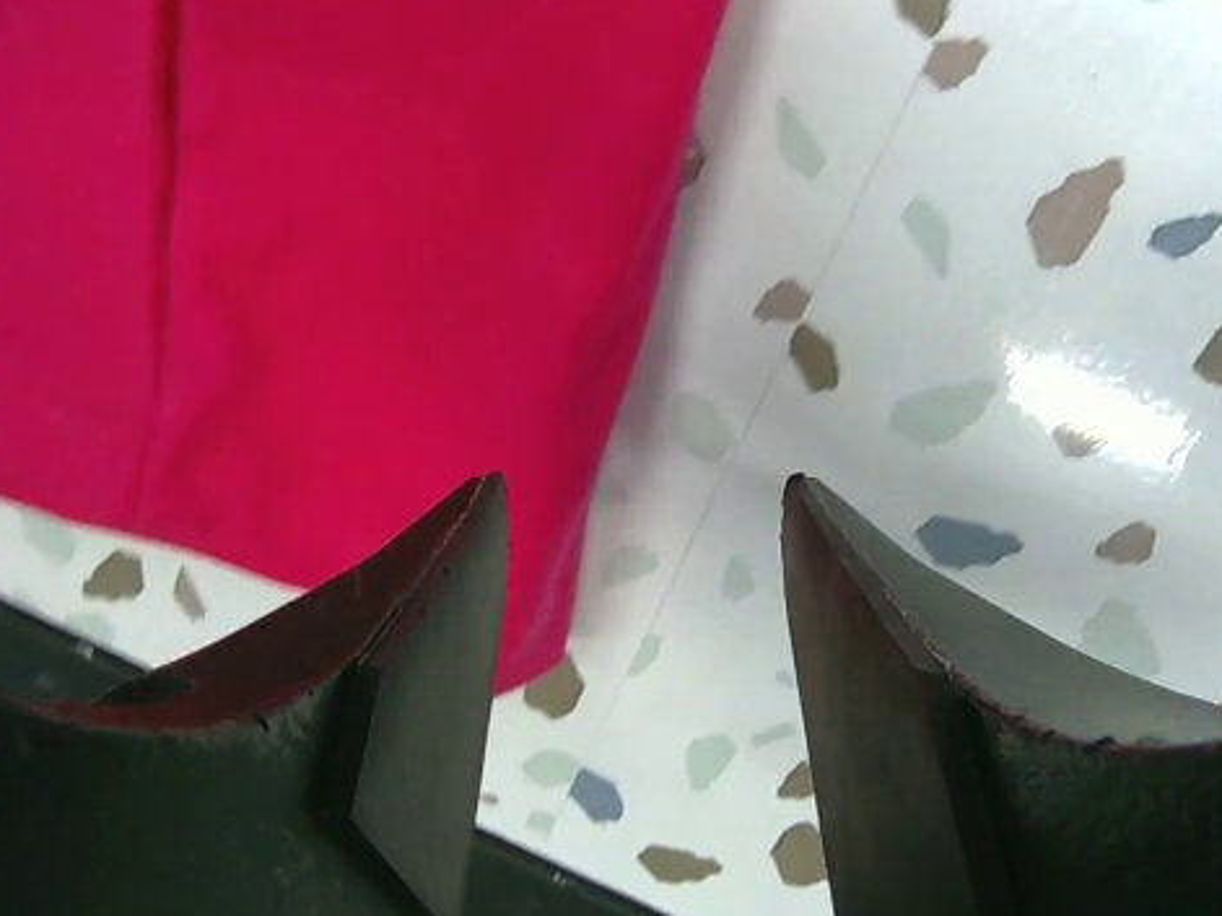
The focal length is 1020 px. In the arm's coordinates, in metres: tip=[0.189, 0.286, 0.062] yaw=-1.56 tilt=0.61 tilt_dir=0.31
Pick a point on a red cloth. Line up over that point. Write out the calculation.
Red cloth: at (247, 79)
Going straight down, the gripper lands at: (701, 392)
Offset right in the image ≈ -0.085 m
Offset up in the image ≈ 0.059 m
Image right, in the arm's axes = (cos(yaw), sin(yaw)) = (cos(-1.56), sin(-1.56)) = (0.011, -1.000)
Image up, in the arm's axes = (-sin(yaw), cos(yaw)) = (1.000, 0.011)
Move = offset right * image right + offset up * image up = -0.085 * (0.011, -1.000) + 0.059 * (1.000, 0.011) = (0.058, 0.086) m
Target = tip + move = (0.189, 0.286) + (0.058, 0.086) = (0.247, 0.372) m
Length of the move = sqrt(0.058^2 + 0.086^2) = 0.104 m
Lined up to begin with (within 0.02 m)? 0.104 >= 0.02, so no
